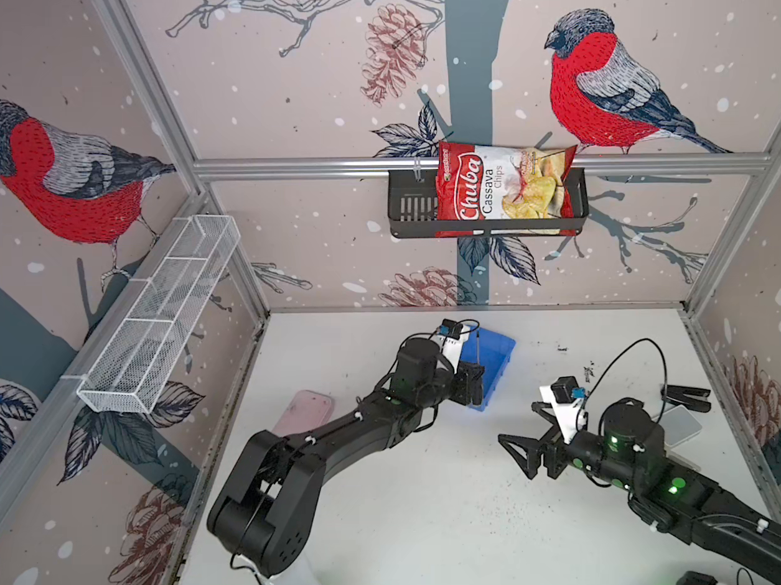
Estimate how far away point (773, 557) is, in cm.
48.1
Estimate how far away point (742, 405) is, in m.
1.075
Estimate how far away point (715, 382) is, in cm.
110.6
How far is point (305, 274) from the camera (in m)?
1.200
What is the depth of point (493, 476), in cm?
92.6
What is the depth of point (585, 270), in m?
1.198
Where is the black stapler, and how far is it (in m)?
(690, 398), 1.019 m
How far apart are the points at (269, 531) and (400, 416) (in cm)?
24.3
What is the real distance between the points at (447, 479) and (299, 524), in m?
0.474
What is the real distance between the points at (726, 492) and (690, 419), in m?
0.475
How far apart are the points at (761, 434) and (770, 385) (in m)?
0.122
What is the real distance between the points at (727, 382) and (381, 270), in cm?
92.4
